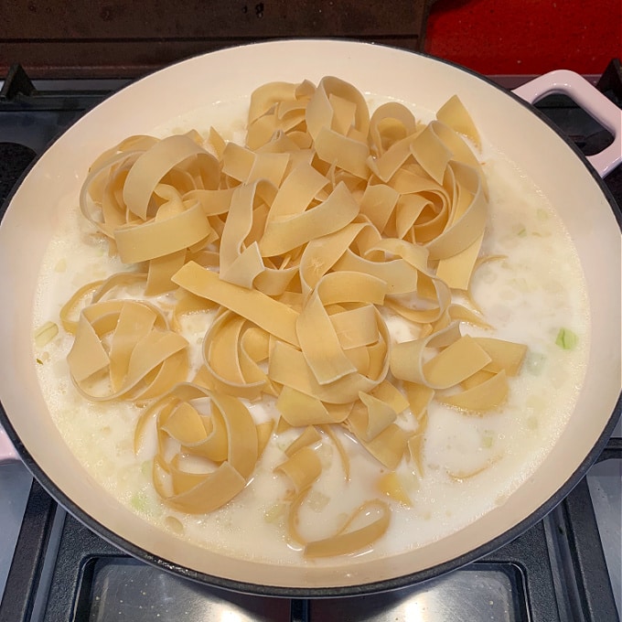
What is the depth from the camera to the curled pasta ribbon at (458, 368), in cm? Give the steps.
Edges: (391, 350), (508, 388)
True size across the line of sight ≈ 5.4 cm
Size in the image = sqrt((508 - 391)^2 + (388 - 350)^2) = 123 px
Focal length ≈ 710 px
Distance from the camera = focal length * true size / size in the image = 710 * 5.4 / 123 = 31.2 cm
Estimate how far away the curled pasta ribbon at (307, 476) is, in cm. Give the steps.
Edges: (293, 443), (369, 548)
True size across the line of sight ≈ 5.4 cm
Size in the image = sqrt((369 - 293)^2 + (548 - 443)^2) = 130 px
Distance from the camera = focal length * true size / size in the image = 710 * 5.4 / 130 = 29.5 cm
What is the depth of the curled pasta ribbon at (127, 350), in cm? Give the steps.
Edges: (67, 357), (186, 357)
True size across the line of sight ≈ 5.4 cm
Size in the image = 186 - 67 = 119 px
Distance from the camera = focal length * true size / size in the image = 710 * 5.4 / 119 = 32.2 cm
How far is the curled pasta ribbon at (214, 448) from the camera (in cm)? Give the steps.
Edges: (191, 383), (191, 514)
True size across the line of sight ≈ 5.5 cm
Size in the image = 514 - 383 = 131 px
Distance from the camera = focal length * true size / size in the image = 710 * 5.5 / 131 = 29.8 cm
